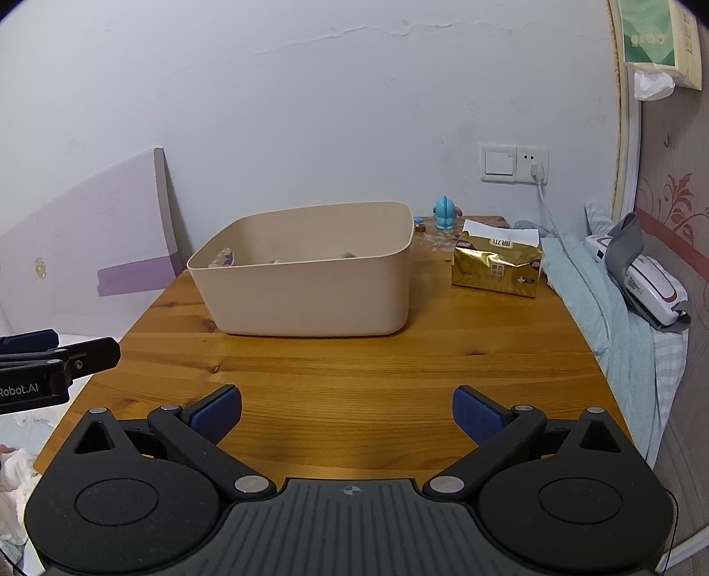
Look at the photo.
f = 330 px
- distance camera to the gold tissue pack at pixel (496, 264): 17.1 inches.
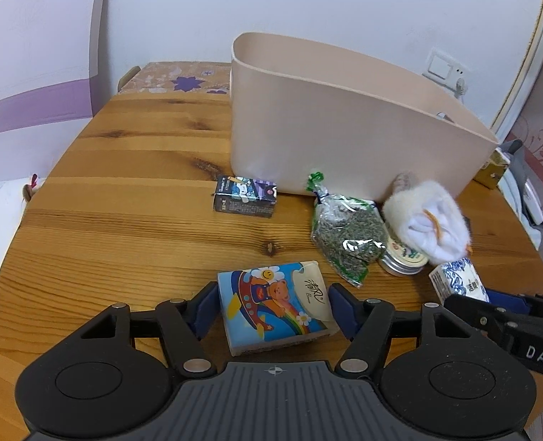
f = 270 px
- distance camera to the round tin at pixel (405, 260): 7.9 inches.
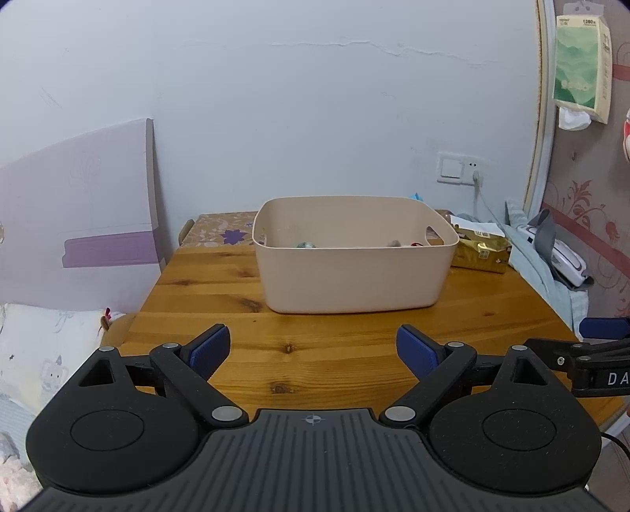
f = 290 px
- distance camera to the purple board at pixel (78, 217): 25.1 inches.
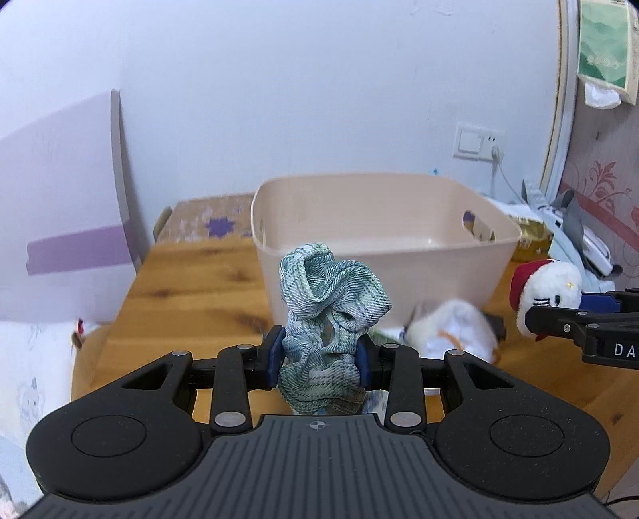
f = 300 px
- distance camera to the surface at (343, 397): 4.9 inches.
